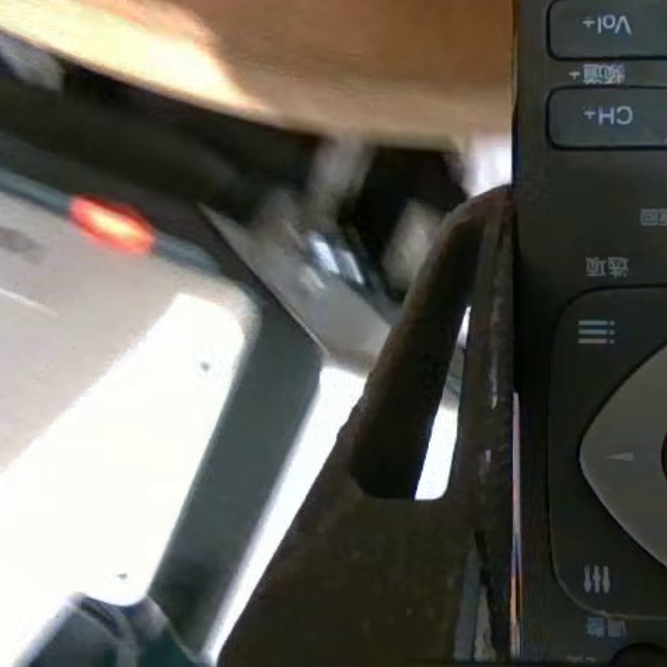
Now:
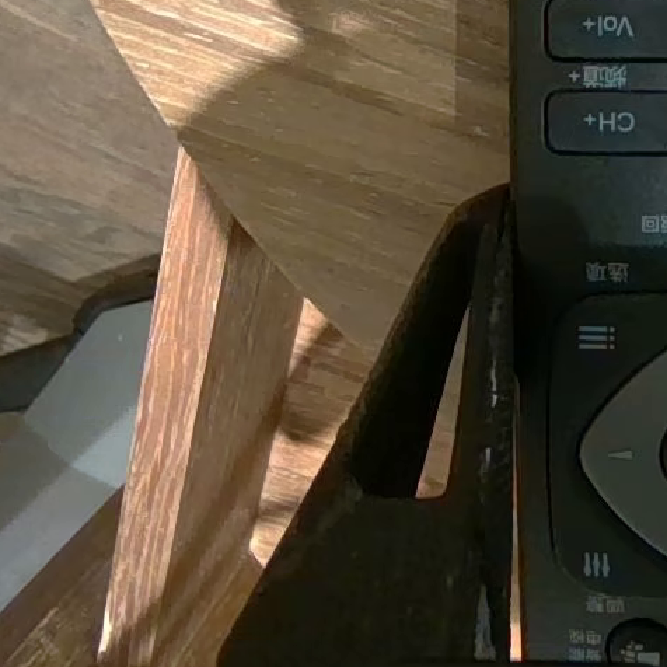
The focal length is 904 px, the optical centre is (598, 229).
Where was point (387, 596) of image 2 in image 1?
on the gripper
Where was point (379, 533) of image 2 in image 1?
on the gripper
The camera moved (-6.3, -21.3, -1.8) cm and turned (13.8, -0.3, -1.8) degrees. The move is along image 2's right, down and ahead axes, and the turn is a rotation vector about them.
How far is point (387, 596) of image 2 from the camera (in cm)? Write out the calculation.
Same point in image 1: it moves with the camera, so can't triangulate
Depth ≈ 6.4 cm
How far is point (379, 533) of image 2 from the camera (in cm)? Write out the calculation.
Same point in image 1: it moves with the camera, so can't triangulate
Depth ≈ 6.9 cm
